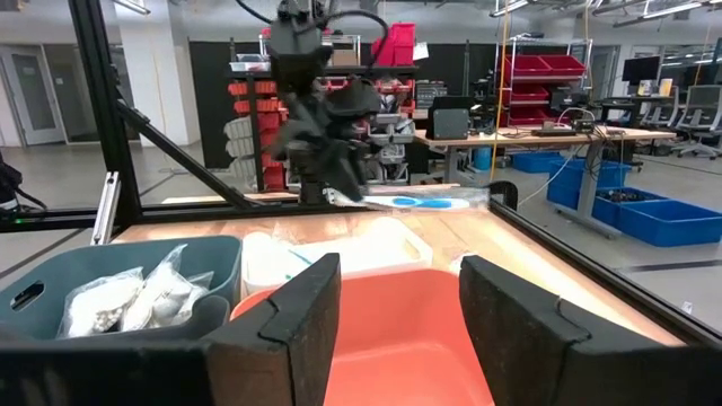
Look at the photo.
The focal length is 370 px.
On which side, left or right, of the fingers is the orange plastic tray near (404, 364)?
right
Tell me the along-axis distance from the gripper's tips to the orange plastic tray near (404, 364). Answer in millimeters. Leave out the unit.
187
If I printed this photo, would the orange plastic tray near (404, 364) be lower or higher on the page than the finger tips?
lower
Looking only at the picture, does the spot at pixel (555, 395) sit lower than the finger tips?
yes
